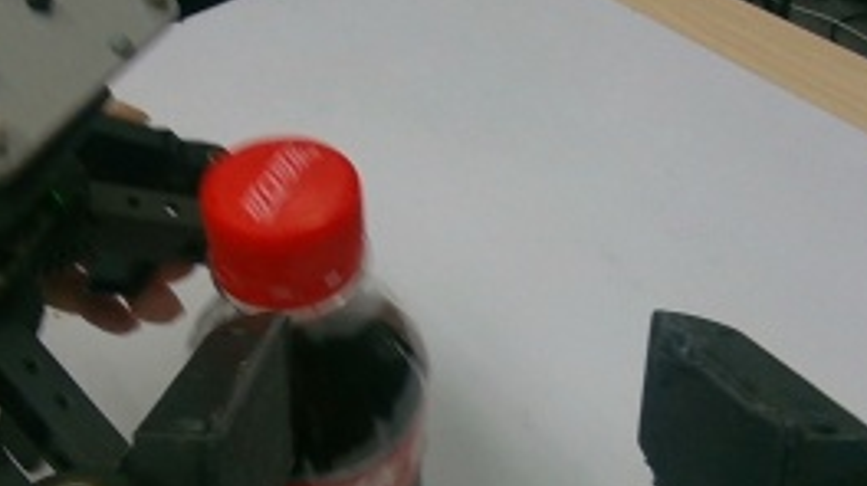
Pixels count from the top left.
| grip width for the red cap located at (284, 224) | 2.9 cm |
